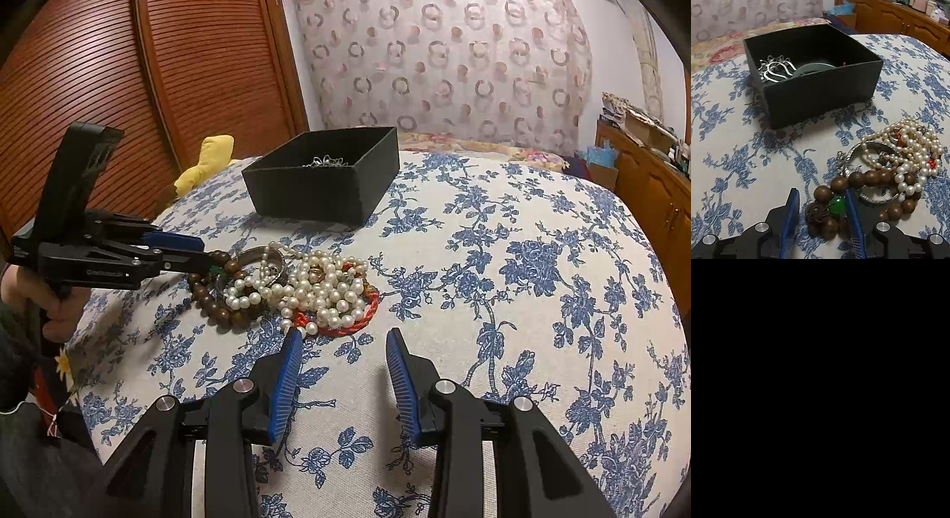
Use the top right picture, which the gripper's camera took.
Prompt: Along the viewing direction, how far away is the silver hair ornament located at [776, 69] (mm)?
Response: I'd estimate 239 mm.

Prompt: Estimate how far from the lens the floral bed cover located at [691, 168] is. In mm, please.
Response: Estimated at 146 mm.

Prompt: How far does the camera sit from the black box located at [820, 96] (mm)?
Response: It's roughly 172 mm from the lens.

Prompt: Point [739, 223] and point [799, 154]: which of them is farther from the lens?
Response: Point [799, 154], by depth.

